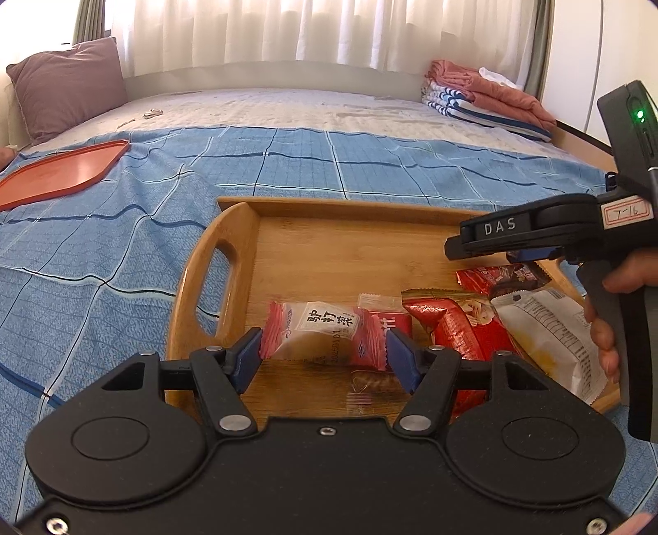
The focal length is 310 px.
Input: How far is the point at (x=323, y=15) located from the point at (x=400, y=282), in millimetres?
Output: About 1398 millimetres.
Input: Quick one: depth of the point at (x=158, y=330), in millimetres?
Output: About 169 millimetres.
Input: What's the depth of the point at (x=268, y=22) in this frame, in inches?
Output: About 42.1 inches.
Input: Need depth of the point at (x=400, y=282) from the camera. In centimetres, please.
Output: About 23.2 centimetres.
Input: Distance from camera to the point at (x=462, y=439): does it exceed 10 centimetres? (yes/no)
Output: No.
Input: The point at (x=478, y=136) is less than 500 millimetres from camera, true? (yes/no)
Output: No.
